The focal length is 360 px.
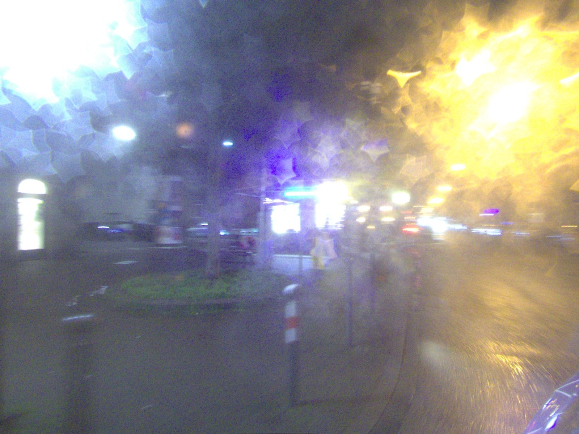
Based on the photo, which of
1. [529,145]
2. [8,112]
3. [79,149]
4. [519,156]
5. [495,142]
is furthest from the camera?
[495,142]

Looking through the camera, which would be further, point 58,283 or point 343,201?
point 343,201

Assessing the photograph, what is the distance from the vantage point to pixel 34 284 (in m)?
7.85

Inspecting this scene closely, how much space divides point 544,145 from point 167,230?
41.6 m

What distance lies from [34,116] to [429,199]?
69028 mm

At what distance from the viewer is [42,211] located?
40.7ft

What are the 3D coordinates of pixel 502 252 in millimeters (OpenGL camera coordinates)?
(10095, -1608, -17373)

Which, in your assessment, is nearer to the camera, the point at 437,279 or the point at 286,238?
the point at 437,279

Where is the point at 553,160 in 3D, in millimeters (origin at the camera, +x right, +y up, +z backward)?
(27017, 5611, -37626)

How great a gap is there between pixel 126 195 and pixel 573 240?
42034 mm

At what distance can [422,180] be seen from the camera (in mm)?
72113

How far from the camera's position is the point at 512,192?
54894 mm

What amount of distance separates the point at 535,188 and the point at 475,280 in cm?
4351

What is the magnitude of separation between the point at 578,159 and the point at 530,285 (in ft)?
103

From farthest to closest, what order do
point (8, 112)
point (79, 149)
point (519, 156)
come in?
point (519, 156) → point (79, 149) → point (8, 112)

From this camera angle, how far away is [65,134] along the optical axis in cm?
1266

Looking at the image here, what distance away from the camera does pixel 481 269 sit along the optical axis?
1135 cm

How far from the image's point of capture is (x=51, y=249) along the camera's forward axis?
492 inches

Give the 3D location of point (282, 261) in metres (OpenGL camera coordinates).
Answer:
(-0.24, -1.47, -12.26)

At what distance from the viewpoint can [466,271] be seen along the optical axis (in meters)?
11.0

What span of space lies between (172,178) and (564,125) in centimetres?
3685

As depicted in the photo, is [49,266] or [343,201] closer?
[49,266]

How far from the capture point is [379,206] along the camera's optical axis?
3453 centimetres
